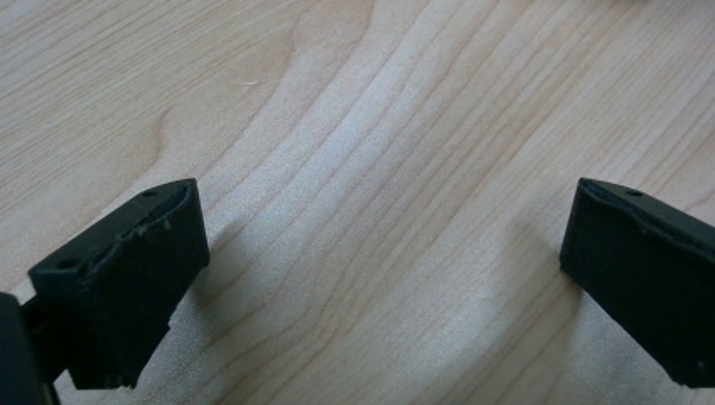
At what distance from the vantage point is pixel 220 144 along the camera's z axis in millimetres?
109

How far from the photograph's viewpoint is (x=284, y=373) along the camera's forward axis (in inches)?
3.37

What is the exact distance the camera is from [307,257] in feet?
0.315

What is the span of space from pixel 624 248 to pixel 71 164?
14.1 centimetres

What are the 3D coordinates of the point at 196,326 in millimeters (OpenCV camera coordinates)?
(-40, 30, 90)

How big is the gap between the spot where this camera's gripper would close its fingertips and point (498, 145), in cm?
3.9

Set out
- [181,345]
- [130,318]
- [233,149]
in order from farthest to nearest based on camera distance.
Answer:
[233,149] → [181,345] → [130,318]

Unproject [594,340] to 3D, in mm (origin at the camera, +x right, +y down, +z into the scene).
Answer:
(58, 33, 88)

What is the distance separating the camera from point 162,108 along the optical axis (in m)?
0.113

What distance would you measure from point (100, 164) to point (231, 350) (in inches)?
2.65

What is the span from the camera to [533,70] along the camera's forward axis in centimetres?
11.9

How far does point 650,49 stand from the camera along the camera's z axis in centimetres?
12.3

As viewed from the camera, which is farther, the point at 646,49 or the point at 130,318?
the point at 646,49

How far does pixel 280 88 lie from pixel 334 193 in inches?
1.60

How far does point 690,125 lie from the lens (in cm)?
11.1

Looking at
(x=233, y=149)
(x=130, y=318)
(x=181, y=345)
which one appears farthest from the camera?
(x=233, y=149)

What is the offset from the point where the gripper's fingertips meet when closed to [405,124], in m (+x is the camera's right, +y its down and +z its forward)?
(0.010, -0.019, 0.004)

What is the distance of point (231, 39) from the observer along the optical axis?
12.4cm

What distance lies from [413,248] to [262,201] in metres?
0.043

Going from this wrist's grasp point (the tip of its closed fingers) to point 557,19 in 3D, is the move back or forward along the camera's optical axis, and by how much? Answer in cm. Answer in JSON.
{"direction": "forward", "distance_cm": 2.0}

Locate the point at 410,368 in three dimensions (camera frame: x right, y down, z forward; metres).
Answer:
(0.012, 0.039, 0.086)

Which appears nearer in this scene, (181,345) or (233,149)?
(181,345)

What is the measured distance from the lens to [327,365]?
0.283ft

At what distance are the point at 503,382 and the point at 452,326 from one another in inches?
0.65

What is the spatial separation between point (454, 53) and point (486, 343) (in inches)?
3.57

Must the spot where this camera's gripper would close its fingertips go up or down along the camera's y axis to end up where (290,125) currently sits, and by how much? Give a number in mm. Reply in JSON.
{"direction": "up", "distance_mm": 19}

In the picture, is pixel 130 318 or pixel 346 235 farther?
pixel 346 235
